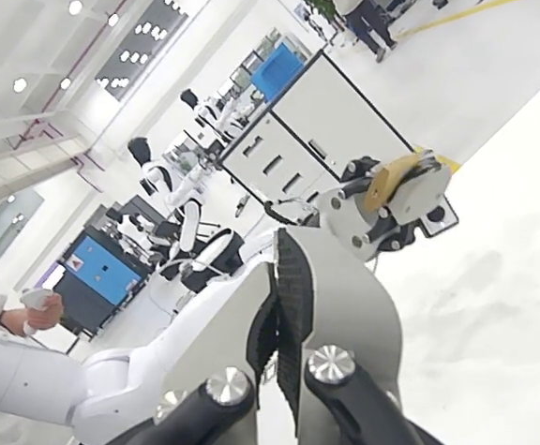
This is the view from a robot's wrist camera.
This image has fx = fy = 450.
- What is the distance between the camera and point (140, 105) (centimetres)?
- 684.6 cm.
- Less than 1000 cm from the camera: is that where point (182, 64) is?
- Yes.
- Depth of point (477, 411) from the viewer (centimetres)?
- 35.9 cm.
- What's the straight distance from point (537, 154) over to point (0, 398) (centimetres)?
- 73.8 cm.
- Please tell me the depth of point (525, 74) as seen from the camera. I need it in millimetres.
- 2710 mm.
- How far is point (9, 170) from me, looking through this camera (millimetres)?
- 6384 mm.
